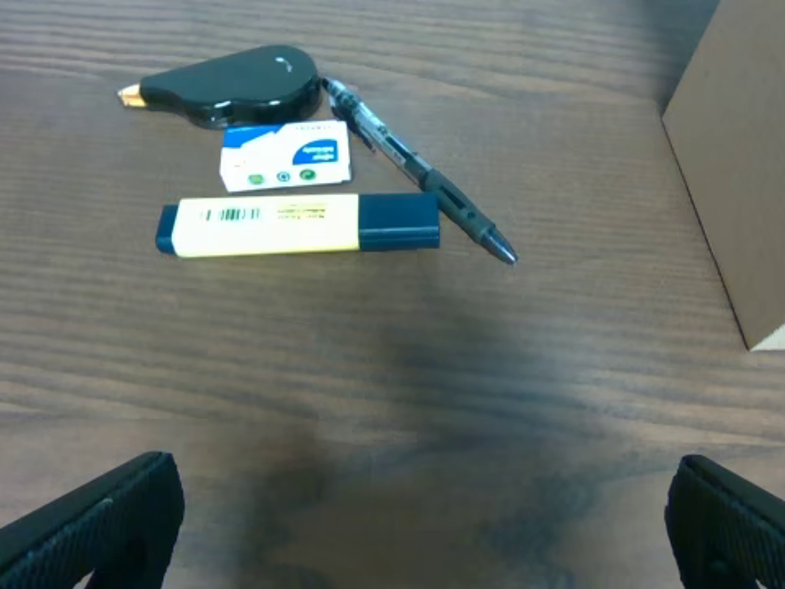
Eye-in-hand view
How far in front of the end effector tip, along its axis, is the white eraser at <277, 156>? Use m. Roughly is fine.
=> approximately 0.16 m
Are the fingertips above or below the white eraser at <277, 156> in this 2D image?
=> below
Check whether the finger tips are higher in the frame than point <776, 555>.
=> yep
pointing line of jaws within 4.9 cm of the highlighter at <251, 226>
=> nope
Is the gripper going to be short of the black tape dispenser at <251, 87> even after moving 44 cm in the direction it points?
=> nope
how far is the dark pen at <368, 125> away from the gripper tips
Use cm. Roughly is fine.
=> approximately 20 cm
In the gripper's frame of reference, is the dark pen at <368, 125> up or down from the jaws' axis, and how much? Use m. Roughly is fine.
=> up 0.03 m
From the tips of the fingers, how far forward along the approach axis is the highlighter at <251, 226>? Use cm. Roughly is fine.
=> approximately 13 cm
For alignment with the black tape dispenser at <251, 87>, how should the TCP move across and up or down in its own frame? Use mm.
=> left 81 mm / up 50 mm
